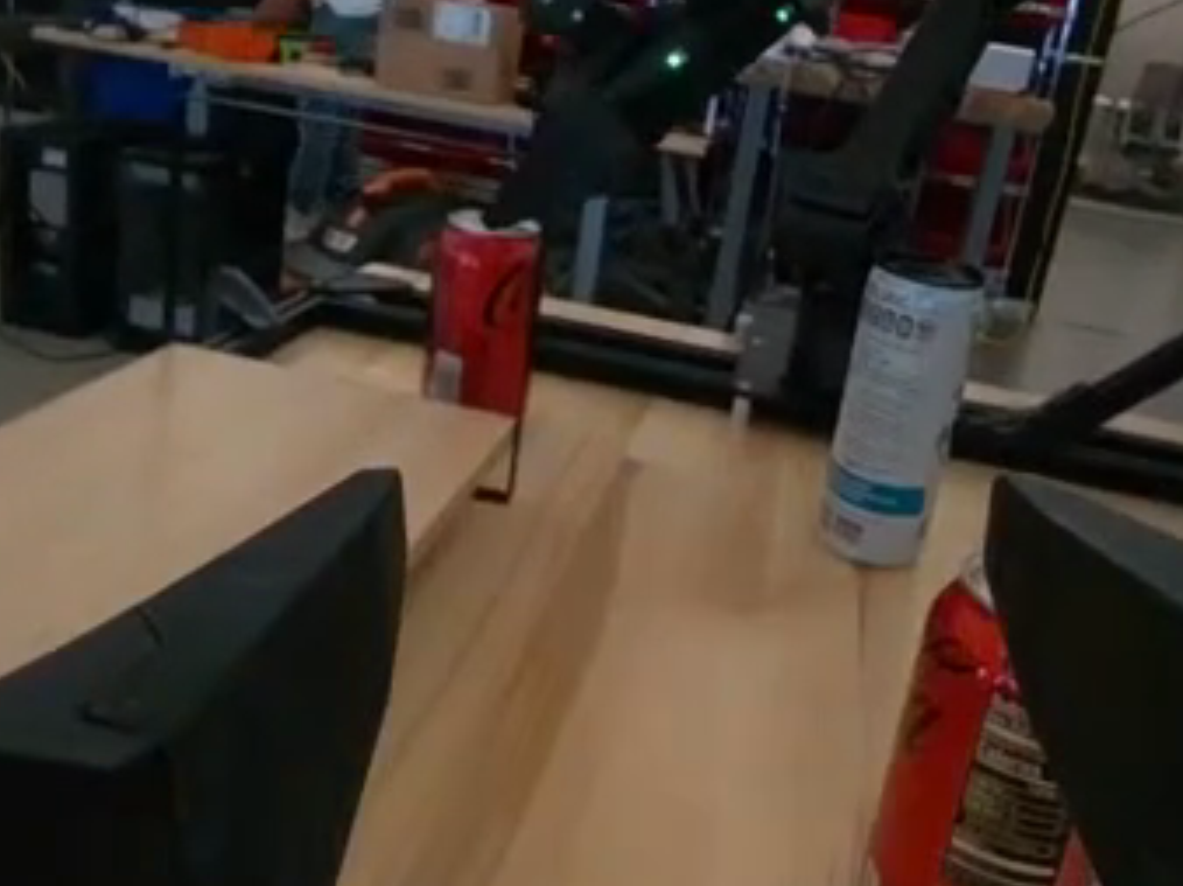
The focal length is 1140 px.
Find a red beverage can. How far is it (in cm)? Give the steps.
Location: (488, 257)
Edges: (432, 308), (533, 317)
Apparent span = √((533 − 432)² + (317 − 308)²) = 101 px
Actual span ≈ 5.4 cm
Distance from the camera = focal length × actual span / apparent span = 1140 × 5.4 / 101 = 61.0 cm
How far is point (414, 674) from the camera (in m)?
0.440
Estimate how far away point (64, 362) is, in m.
2.990
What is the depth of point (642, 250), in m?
3.415
